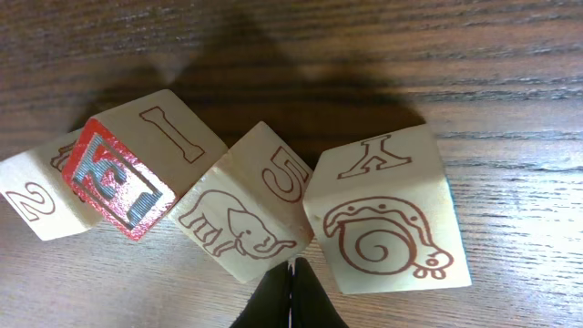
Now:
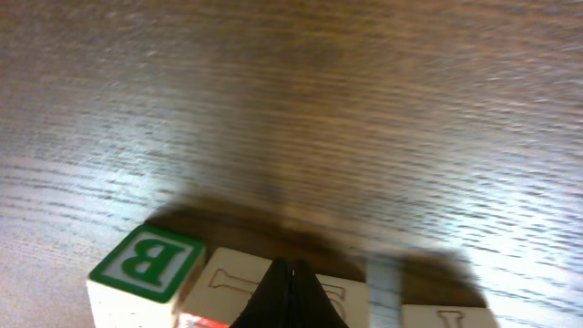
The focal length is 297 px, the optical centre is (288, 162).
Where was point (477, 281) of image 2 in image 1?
[399, 90]
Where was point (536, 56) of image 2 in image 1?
out of view
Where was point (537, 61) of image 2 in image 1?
out of view
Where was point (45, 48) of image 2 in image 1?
out of view
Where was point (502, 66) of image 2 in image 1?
out of view
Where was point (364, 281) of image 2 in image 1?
[276, 131]
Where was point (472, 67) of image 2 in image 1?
out of view
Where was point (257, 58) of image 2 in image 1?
out of view
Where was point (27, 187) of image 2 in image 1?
out of view
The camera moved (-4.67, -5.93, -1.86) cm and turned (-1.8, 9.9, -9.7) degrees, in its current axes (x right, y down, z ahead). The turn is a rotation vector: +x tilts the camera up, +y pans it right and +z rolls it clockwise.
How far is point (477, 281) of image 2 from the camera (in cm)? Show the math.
Same point in image 1: (399, 90)
Lens distortion: small
With the camera's turn undone = (399, 90) rotated by (1.8, -9.9, 9.7) degrees = (355, 99)
Shift in y = 99 - 281 = -182 px
Pixels from centre = 99 - 162 = -63 px
Depth = (focal length * move down - pixels from centre * move ahead) / shift = (297 * (-5.93) - (-63) * (-1.86)) / (-182) = (-1761.21 - 117.18) / (-182) = -1878.39 / (-182) = 10.3 cm
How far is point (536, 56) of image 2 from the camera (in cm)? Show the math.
Same point in image 1: out of view, so can't triangulate
Estimated depth ~ 7.1 cm
